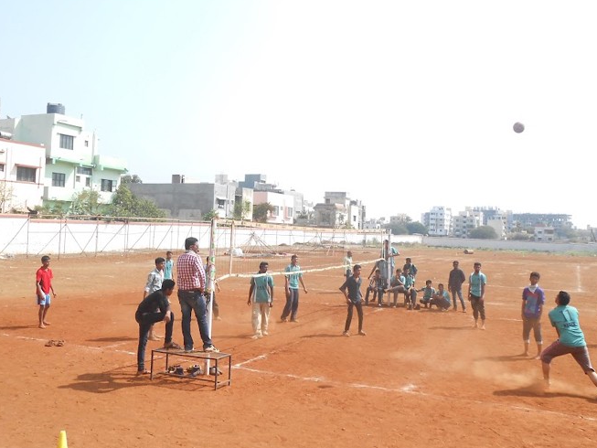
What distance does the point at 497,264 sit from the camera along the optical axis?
53.3 meters

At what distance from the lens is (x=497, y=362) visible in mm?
11778

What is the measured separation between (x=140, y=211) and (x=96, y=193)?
6.39 metres

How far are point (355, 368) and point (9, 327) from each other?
30.8 ft

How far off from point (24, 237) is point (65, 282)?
15690mm

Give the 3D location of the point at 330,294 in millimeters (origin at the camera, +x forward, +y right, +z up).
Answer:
(24236, 1513, -3339)

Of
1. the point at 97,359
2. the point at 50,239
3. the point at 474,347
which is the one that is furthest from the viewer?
the point at 50,239

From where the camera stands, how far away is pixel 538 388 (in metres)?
9.66

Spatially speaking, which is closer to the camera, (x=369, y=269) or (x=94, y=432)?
(x=94, y=432)

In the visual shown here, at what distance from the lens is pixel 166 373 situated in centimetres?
981

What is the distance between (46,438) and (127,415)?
46.4 inches

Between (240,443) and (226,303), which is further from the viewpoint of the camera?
(226,303)

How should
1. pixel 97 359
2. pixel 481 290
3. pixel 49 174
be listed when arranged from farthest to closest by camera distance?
pixel 49 174, pixel 481 290, pixel 97 359

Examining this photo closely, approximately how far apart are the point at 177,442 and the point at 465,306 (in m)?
16.8

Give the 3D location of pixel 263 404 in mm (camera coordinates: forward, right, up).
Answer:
(8328, -558, -2913)

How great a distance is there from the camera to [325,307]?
20.1 m

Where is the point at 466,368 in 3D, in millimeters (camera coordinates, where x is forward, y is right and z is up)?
(11203, 3682, -3151)

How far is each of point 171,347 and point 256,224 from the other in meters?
56.6

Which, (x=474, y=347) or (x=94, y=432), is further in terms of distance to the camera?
(x=474, y=347)

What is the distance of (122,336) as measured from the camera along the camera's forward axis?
1358 cm

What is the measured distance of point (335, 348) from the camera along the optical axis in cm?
1276

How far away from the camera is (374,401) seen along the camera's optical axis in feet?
28.3

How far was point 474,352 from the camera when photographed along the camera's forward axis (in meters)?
12.8
